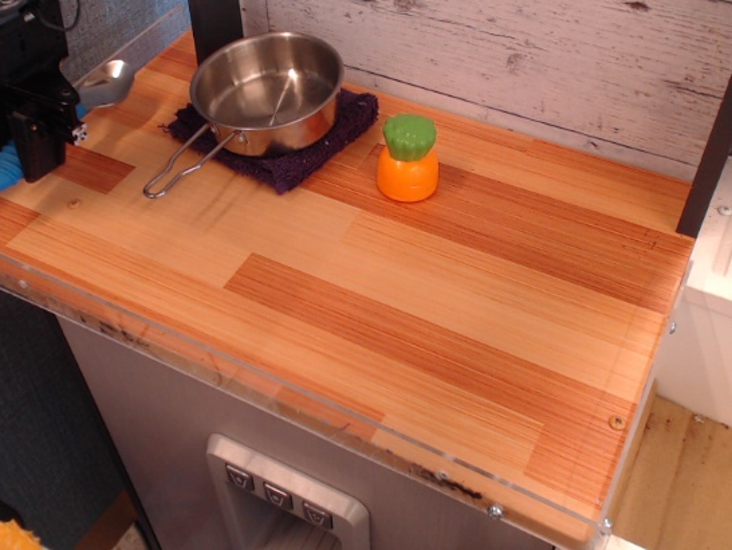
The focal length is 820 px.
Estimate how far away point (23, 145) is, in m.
0.46
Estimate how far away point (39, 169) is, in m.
0.47
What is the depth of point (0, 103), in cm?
46.5
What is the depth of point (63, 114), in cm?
44.4
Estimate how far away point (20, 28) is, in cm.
43.2
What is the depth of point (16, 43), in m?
0.43
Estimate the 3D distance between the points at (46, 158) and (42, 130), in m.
0.03
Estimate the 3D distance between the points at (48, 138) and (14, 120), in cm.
2.1
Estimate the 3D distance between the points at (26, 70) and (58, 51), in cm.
2.4
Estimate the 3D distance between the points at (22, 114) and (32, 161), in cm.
3.1
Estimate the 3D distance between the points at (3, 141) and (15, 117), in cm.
5.3
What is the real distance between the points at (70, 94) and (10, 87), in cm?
3.3
